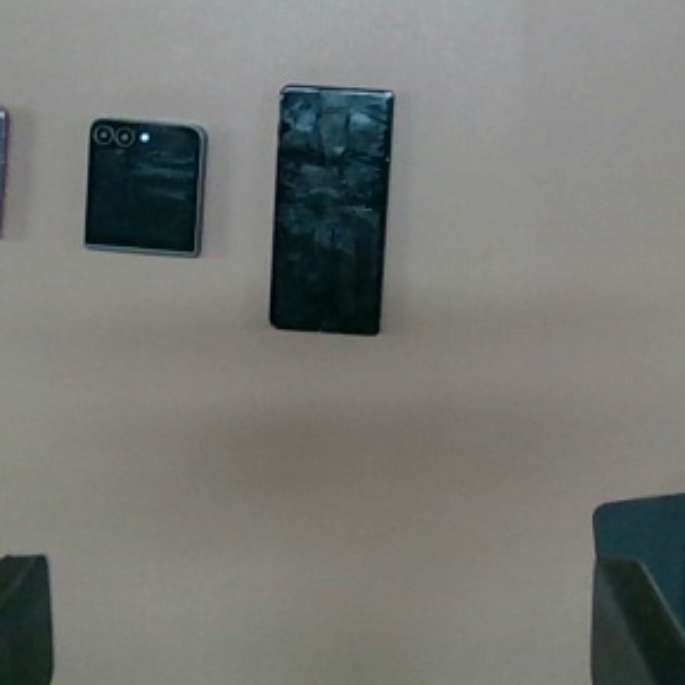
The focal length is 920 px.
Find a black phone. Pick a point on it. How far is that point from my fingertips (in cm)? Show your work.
Where the fingertips would meet: at (324, 580), depth ≈ 16.4 cm
Black phone: at (335, 129), depth ≈ 57.5 cm
Ahead = object depth - fingertip depth = 57.5 - 16.4 = 41.1 cm
Right of the fingertips ≈ -1.9 cm
Down from the fingertips ≈ -12.7 cm
Distance = √(ahead² + right² + down²) = √(41.1² + (-1.9)² + (-12.7)²) = 43.1 cm
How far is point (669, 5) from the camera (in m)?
0.572
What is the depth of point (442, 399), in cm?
61.3
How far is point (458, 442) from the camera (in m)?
0.617
